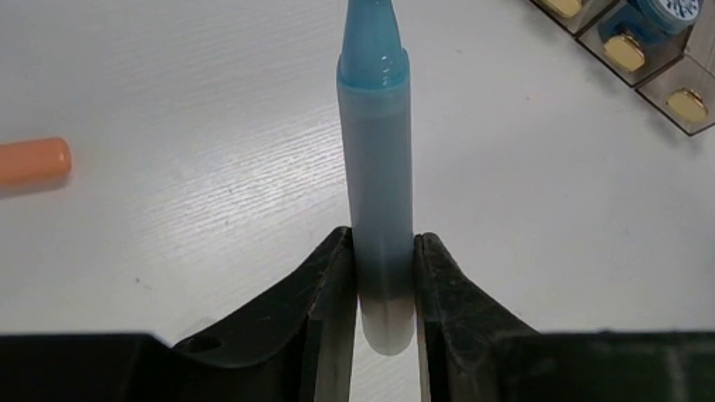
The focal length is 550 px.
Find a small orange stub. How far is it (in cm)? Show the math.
Pixel: (24, 162)
Edge pixels: (23, 142), (30, 184)
Span in pixels = √((30 − 23)² + (184 − 142)²) = 43 px
True span ≈ 2.4 cm
Depth = focal length × true span ÷ span in pixels = 550 × 2.4 ÷ 43 = 30.7 cm
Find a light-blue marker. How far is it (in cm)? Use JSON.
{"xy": [376, 145], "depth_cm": 11.0}
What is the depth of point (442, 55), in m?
0.473
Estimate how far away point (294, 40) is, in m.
0.420
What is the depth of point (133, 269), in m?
0.322
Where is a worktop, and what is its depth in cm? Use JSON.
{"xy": [164, 17], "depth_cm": 38.5}
